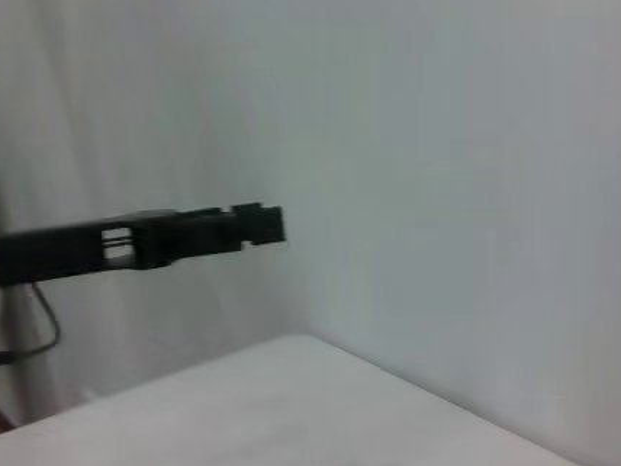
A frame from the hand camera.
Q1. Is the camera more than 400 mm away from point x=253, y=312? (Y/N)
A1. Y

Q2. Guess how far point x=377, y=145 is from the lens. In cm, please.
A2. approximately 68.1 cm

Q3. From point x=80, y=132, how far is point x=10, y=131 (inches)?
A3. approximately 12.5 in

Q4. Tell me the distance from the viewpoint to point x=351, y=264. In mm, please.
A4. approximately 766 mm

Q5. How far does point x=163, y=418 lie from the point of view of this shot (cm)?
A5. approximately 74.1 cm

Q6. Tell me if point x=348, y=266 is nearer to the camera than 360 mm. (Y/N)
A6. N

